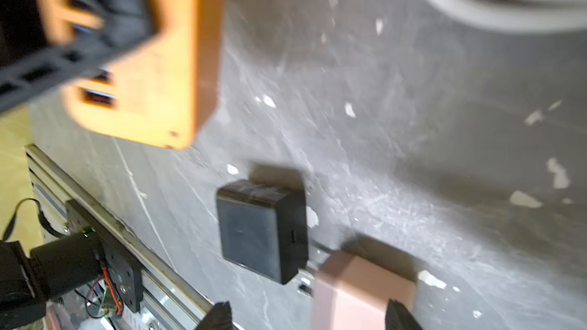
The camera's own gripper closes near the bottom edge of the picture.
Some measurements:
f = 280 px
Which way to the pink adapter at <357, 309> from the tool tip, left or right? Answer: right
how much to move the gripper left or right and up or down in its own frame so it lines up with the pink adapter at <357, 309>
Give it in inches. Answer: 1.0 right / 1.0 down
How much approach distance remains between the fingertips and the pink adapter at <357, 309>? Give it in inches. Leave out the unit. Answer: 0.9
